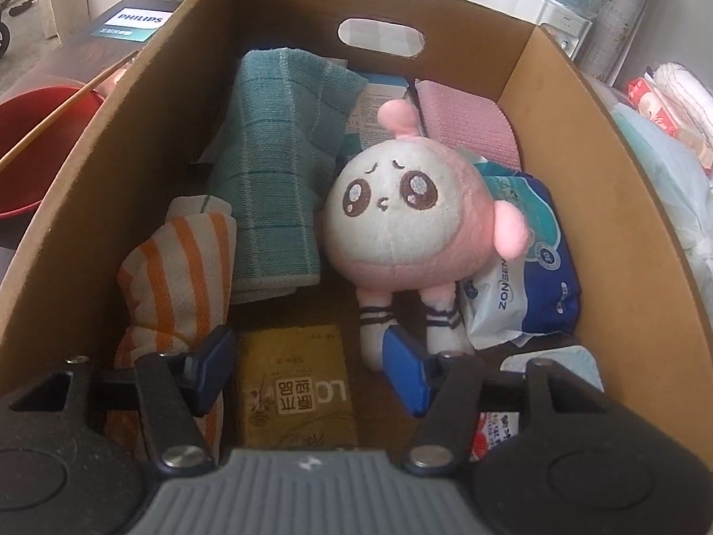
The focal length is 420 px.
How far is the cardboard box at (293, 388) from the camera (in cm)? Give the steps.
Real size ≈ 5.1 cm
Edge pixels: (236, 391), (349, 386)
Size in the image = √((349 − 236)² + (391 − 386)²) = 113 px
Depth = focal length × real size / size in the image = 420 × 5.1 / 113 = 19.0 cm
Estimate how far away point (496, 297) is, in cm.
21.2
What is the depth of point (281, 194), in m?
0.209
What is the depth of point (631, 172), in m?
0.195
